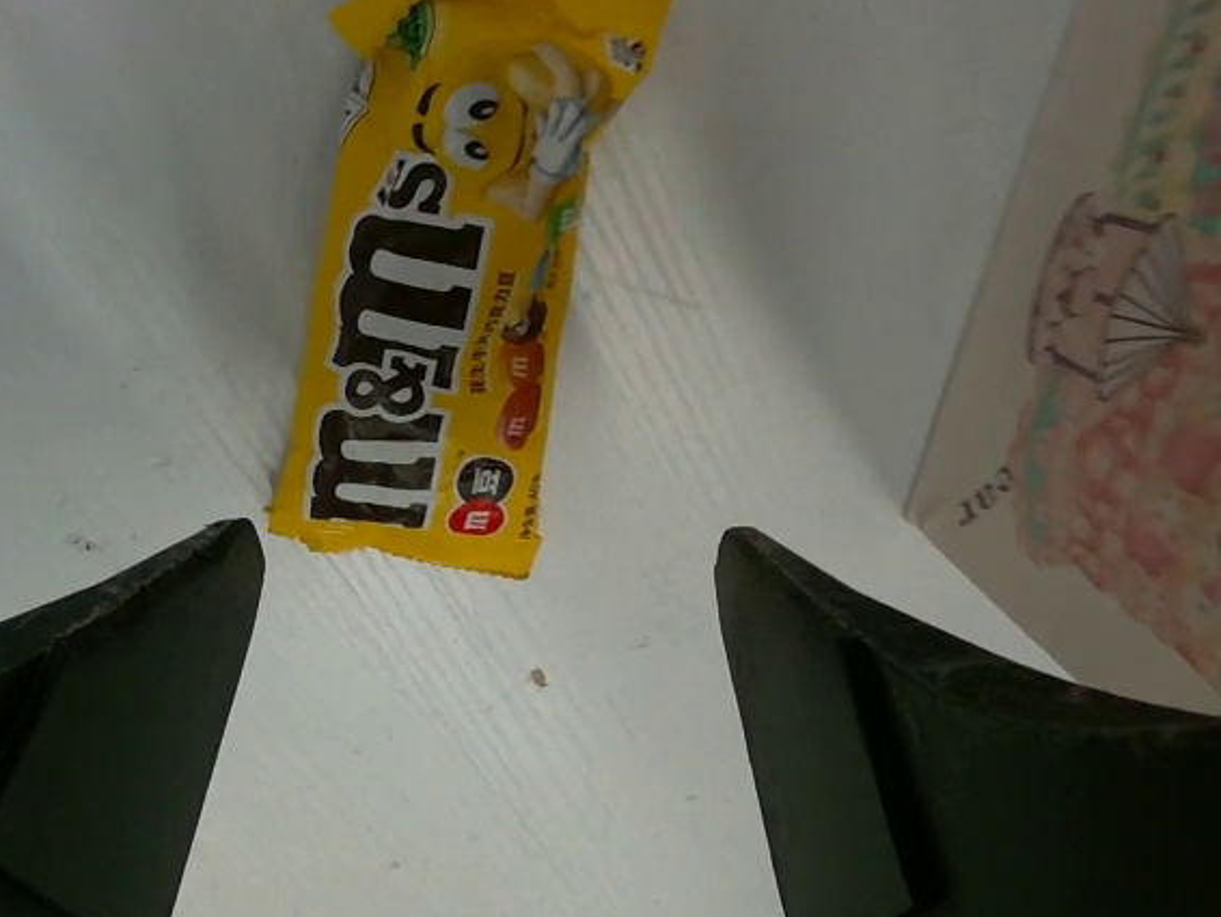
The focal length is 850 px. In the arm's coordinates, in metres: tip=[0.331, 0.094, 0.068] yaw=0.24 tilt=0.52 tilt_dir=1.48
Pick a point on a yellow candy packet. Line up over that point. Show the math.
Yellow candy packet: at (503, 50)
Spot straight below the gripper: (460, 465)
Gap right in the image ≈ 0.008 m
Gap up in the image ≈ 0.080 m
Image right, in the arm's axes = (cos(yaw), sin(yaw)) = (cos(0.24), sin(0.24)) = (0.971, 0.238)
Image up, in the arm's axes = (-sin(yaw), cos(yaw)) = (-0.238, 0.971)
Move = gap right · image right + gap up · image up = 0.008 · (0.971, 0.238) + 0.080 · (-0.238, 0.971) = (-0.011, 0.080) m
Goal = tip + move = (0.331, 0.094) + (-0.011, 0.080) = (0.320, 0.174) m
Length of the move = √((-0.011)² + 0.080²) = 0.081 m
Lined up already (within 0.02 m)? 0.081 ≥ 0.02, so no
